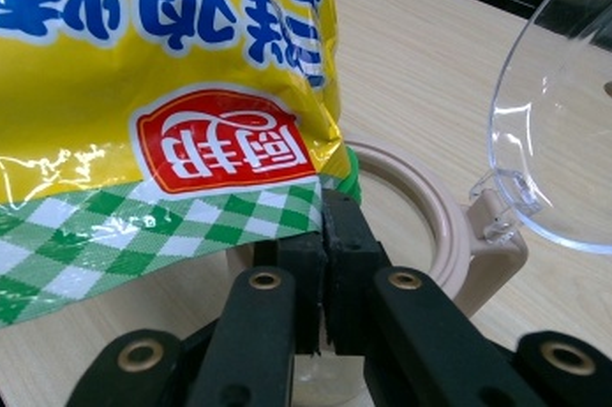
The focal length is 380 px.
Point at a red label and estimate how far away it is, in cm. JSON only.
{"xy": [219, 138], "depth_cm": 9.1}
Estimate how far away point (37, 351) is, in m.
0.178
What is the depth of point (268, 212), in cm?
8.7
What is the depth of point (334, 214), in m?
0.092
